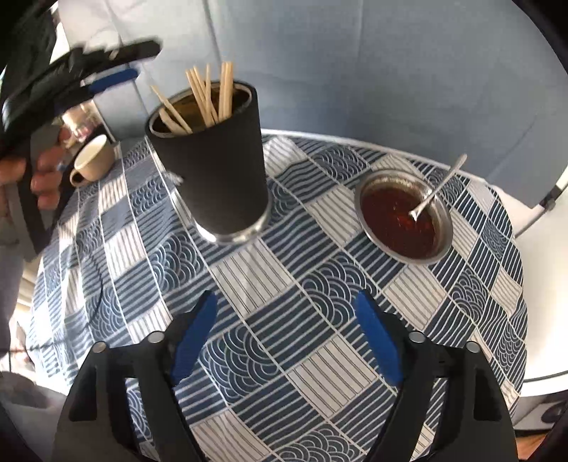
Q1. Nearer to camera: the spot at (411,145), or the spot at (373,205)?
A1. the spot at (373,205)

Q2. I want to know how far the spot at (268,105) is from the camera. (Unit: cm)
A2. about 32 cm

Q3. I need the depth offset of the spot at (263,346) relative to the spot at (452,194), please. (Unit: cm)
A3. about -9 cm

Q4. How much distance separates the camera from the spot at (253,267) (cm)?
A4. about 26 cm

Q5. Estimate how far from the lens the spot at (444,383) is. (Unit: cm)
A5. about 17 cm

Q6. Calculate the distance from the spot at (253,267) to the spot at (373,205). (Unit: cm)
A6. about 17 cm

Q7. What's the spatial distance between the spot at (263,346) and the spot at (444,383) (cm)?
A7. about 24 cm

